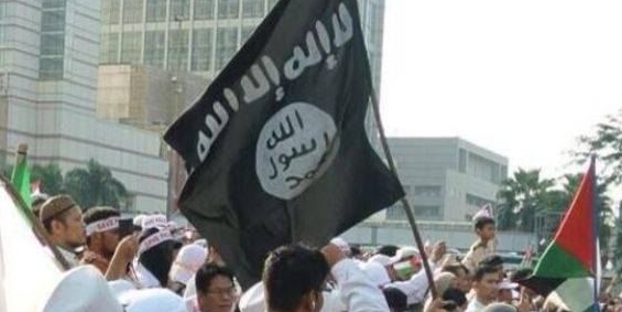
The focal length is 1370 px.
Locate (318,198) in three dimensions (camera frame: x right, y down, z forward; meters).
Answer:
(0.03, 0.18, 5.71)

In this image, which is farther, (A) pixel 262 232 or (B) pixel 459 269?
(B) pixel 459 269

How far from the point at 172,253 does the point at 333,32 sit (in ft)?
8.01

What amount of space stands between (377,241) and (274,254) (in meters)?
50.9

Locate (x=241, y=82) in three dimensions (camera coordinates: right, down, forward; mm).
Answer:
(-293, -311, 5792)

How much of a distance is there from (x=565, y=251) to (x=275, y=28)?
4.59 meters

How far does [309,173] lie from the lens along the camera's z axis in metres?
5.74

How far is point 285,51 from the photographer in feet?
19.1

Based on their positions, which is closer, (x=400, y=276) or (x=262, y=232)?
(x=262, y=232)

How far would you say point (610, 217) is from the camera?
179 ft

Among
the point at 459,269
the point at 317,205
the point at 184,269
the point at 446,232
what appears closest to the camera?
the point at 317,205

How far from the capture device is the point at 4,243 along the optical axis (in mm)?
4748

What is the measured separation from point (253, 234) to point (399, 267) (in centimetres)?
577

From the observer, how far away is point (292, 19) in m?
5.88

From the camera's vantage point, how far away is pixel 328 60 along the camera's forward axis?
5.86 m

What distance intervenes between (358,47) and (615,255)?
122 ft

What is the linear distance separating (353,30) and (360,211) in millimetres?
799

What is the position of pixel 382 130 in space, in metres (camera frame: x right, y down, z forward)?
(0.29, -0.10, 5.52)

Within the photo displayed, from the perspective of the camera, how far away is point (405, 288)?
30.9 feet

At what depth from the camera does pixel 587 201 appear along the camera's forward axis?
10108mm

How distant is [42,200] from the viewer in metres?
10.1

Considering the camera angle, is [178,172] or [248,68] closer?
[248,68]

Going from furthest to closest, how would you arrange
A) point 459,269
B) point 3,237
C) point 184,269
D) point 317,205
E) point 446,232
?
point 446,232, point 459,269, point 184,269, point 317,205, point 3,237
